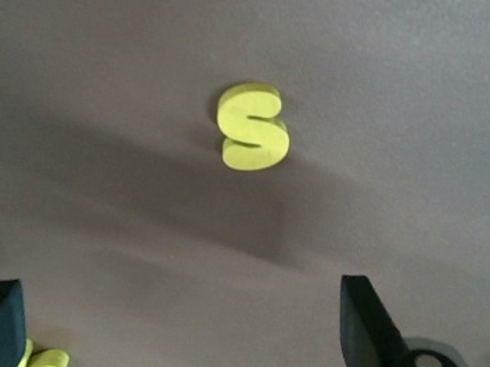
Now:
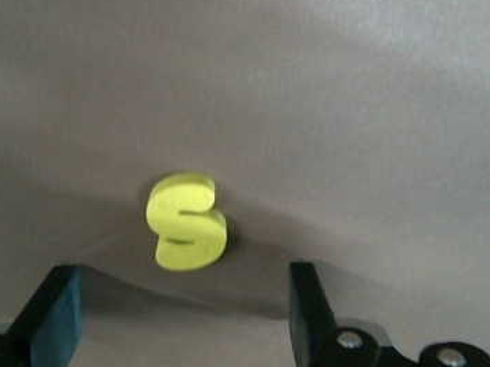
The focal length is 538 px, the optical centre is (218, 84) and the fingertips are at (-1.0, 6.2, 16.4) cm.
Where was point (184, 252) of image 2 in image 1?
[249, 154]
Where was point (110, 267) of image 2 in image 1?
[178, 165]
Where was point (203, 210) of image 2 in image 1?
[269, 116]
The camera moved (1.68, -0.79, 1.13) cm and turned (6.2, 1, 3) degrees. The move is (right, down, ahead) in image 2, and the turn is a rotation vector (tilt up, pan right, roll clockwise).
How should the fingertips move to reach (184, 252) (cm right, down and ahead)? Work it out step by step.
Match in image 1: (249, 154)
Lens distortion: small
With the camera's turn undone = (249, 154) rotated by (-6.2, -1, -3) degrees = (245, 213)
Parallax in x = 245 - 184 = 61 px
Pixels from centre = 245 - 218 = 27 px
Depth = (focal length · move right - pixels from centre · move ahead) / parallax = (538 · 1.68 - 27 · 1.13) / 61 = (903.84 - 30.51) / 61 = 873.33 / 61 = 14.3 cm
Right of the camera = (x - centre x) · depth / focal length = (184 - 218) · 14.3 / 538 = -0.9 cm
Down from the camera = (y - centre y) · depth / focal length = (252 - 84) · 14.3 / 538 = 4.5 cm
Offset = (right, down, depth) - fingertips = (-0.9, 4.5, 14.3) - (-1.0, 6.2, 16.4) = (0.1, -1.7, -2.1) cm
If I closed now, would that point be between the fingertips? no
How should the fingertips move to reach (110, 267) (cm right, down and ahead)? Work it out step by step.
Match in image 1: (178, 165)
Lens distortion: small
With the camera's turn undone = (178, 165) rotated by (-6.2, -1, -3) degrees = (173, 228)
Parallax in x = 173 - 110 = 63 px
Pixels from centre = 173 - 218 = -45 px
Depth = (focal length · move right - pixels from centre · move ahead) / parallax = (538 · 1.68 - (-45) · 1.13) / 63 = (903.84 - (-50.85)) / 63 = 954.69 / 63 = 15.2 cm
Right of the camera = (x - centre x) · depth / focal length = (110 - 218) · 15.2 / 538 = -3.1 cm
Down from the camera = (y - centre y) · depth / focal length = (267 - 84) · 15.2 / 538 = 5.2 cm
Offset = (right, down, depth) - fingertips = (-3.1, 5.2, 15.2) - (-1.0, 6.2, 16.4) = (-2.1, -1.0, -1.2) cm
If I closed now, would that point be between the fingertips? maybe
